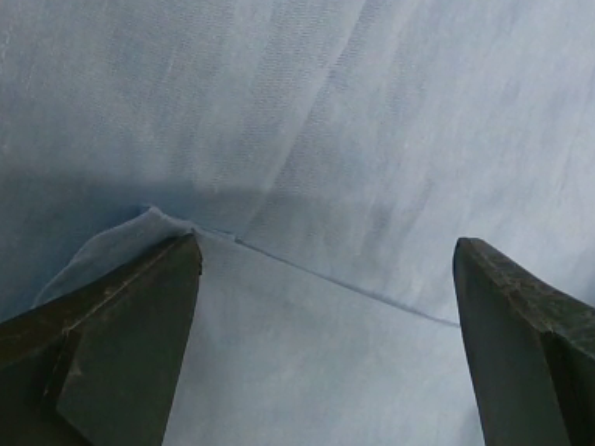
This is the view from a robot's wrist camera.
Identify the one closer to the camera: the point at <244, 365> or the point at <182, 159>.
the point at <182, 159>
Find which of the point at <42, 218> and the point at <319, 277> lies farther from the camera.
the point at <319, 277>
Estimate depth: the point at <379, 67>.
approx. 17.5 cm
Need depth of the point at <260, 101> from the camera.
approx. 16.1 cm
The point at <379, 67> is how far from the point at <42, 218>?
approx. 9.9 cm
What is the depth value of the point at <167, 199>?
approx. 16.0 cm
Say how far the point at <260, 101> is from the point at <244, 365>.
approx. 7.9 cm
